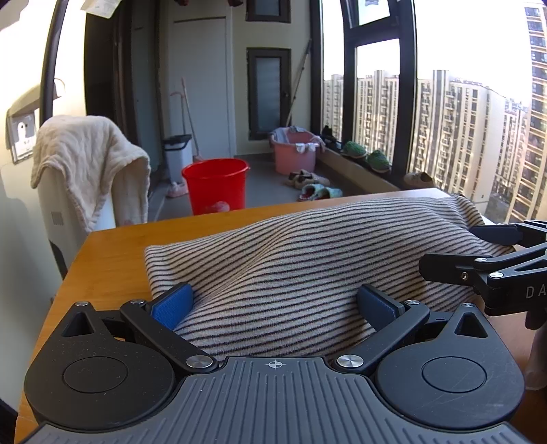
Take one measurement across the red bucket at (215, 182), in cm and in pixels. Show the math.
Physical span: about 27.2 cm
Opposite edges: (188, 189), (245, 181)
Span in pixels = sqrt((245 - 188)^2 + (189 - 181)^2) = 58 px
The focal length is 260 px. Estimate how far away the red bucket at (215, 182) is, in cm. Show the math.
Depth = focal length * physical span / span in pixels = 260 * 27.2 / 58 = 121.9 cm
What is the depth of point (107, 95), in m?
1.15
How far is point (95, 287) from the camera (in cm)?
19.7
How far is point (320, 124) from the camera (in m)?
2.38
